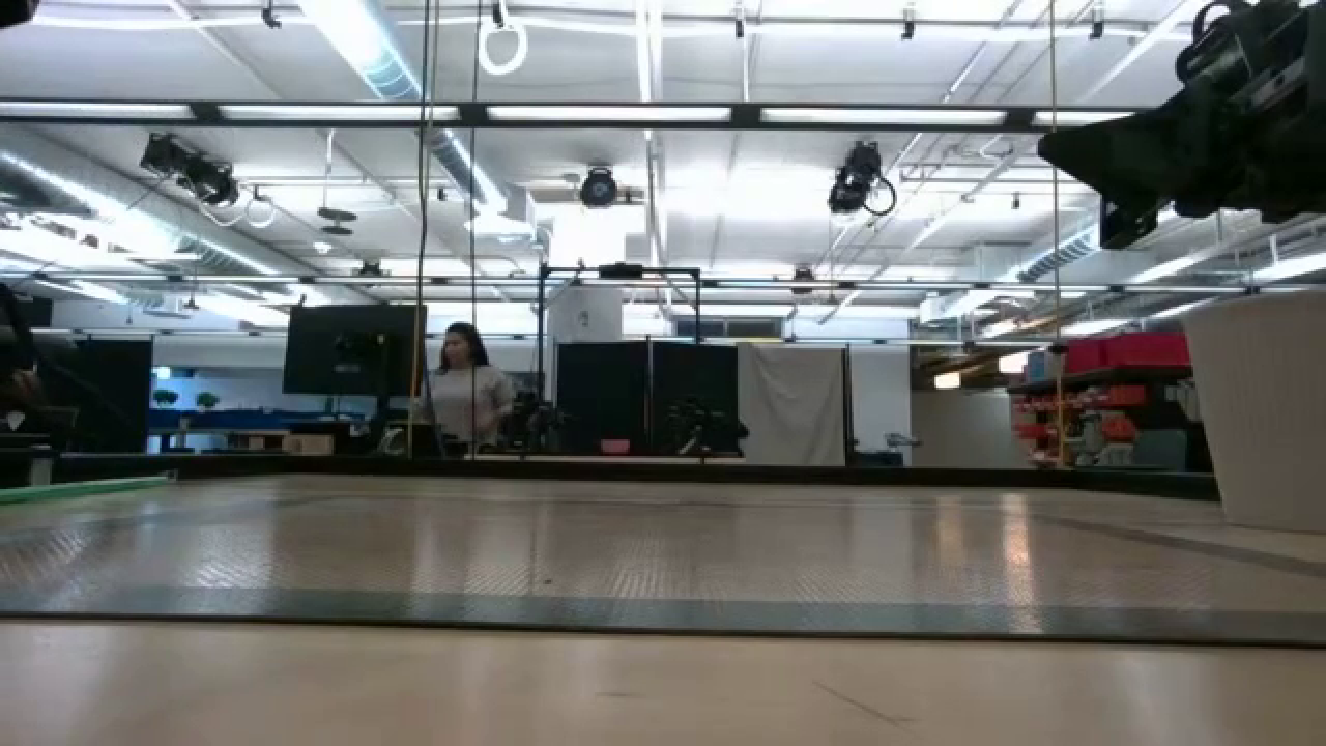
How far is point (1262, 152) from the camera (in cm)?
32.9
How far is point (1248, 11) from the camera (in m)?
0.380
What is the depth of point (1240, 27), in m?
0.378
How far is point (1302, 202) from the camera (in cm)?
37.8
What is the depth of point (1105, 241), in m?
0.468
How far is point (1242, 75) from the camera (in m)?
0.383
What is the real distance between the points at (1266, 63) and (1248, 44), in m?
0.014
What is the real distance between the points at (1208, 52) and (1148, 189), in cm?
8.8
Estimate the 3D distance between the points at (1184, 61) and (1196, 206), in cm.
9.7
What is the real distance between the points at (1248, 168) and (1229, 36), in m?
0.083
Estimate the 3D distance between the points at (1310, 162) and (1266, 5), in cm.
9.0
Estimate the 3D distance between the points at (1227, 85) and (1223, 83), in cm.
0.3
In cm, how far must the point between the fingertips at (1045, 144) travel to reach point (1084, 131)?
2.0
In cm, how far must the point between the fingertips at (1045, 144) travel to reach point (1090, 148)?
2.5
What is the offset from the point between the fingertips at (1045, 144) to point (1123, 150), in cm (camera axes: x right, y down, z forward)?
3.3, 1.1, -2.1
